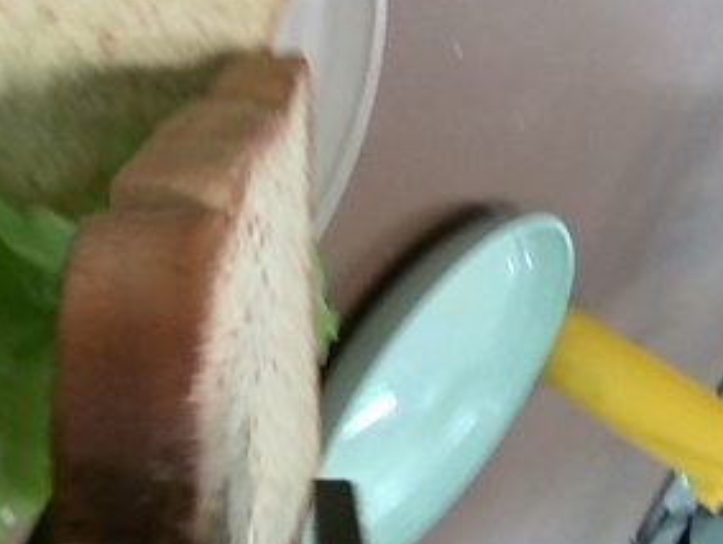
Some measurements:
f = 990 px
<question>What is the distance between the camera and the spot at pixel (x=54, y=261)? Tell me briefly.</question>
<answer>Roughly 201 millimeters.</answer>
<question>Could you estimate how far the spot at pixel (x=49, y=223) is from the camera? Tell me briefly.</question>
<answer>Roughly 203 millimeters from the viewpoint.</answer>
<question>Depth of the spot at pixel (x=435, y=57) from the viewer? Answer in a sentence.</question>
<answer>I'd estimate 372 millimeters.</answer>
<question>Would the spot at pixel (x=323, y=72) be more than 600 millimeters from the camera in this shot? (Y/N)</question>
<answer>N</answer>
<question>Could you tell me how far apart the spot at pixel (x=49, y=223) and the spot at pixel (x=435, y=57) really are? Answer in a sentence.</question>
<answer>My estimate is 205 millimeters.</answer>
